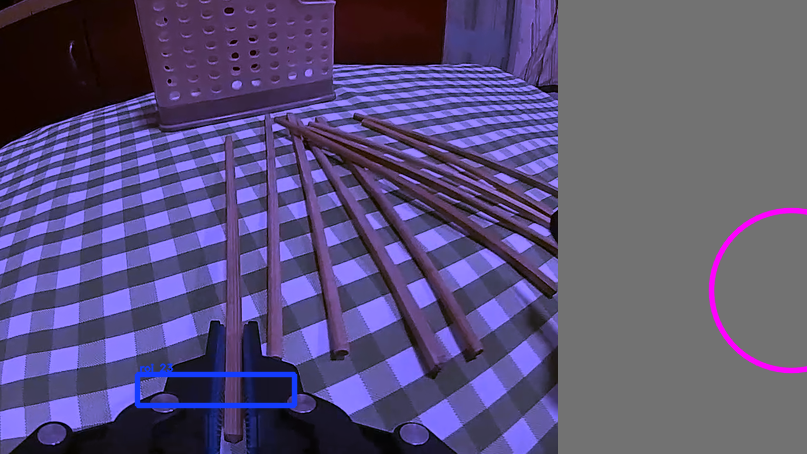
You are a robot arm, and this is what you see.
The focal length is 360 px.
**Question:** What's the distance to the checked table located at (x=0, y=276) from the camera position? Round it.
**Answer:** Roughly 18 cm.

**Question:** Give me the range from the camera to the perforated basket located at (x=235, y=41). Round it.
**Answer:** I'd say 28 cm.

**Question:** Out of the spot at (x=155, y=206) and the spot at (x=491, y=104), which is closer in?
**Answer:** It's the spot at (x=155, y=206).

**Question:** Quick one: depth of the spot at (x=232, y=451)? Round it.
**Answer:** 11 cm from the camera.

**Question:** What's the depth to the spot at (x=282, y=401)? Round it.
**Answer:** I'd estimate 8 cm.

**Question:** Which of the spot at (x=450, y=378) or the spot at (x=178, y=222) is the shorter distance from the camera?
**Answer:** Looks like the spot at (x=450, y=378).

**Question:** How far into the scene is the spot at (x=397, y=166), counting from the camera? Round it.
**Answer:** I'd estimate 24 cm.

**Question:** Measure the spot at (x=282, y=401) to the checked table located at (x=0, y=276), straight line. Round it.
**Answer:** My estimate is 20 cm.

